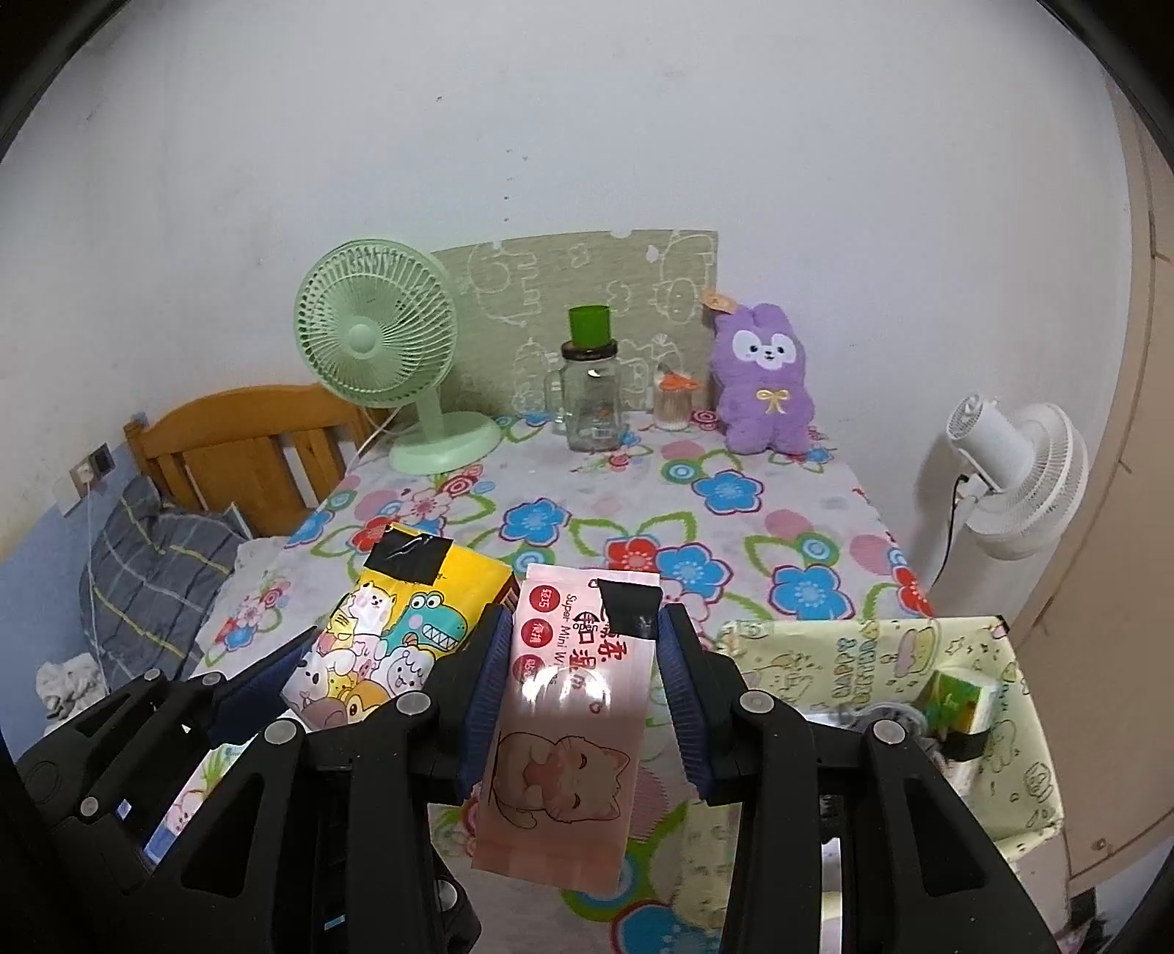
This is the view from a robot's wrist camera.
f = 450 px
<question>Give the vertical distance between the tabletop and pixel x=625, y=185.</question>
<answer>Its height is 355 millimetres.</answer>
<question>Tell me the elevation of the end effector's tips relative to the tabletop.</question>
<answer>I'd estimate 186 millimetres.</answer>
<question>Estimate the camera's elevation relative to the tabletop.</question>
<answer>It's 289 millimetres up.</answer>
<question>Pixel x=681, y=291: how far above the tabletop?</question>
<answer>It's 190 millimetres up.</answer>
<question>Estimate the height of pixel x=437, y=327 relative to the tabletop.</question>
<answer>Its height is 200 millimetres.</answer>
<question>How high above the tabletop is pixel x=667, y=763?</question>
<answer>It's 0 millimetres up.</answer>
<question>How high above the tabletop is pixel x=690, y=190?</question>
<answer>Its height is 347 millimetres.</answer>
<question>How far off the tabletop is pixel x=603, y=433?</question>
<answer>It's 29 millimetres up.</answer>
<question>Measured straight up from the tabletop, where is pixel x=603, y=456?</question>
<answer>Its height is 0 millimetres.</answer>
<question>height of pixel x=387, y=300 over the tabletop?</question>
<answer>Its height is 247 millimetres.</answer>
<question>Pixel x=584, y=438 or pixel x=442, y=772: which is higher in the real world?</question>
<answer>Pixel x=442, y=772 is higher.</answer>
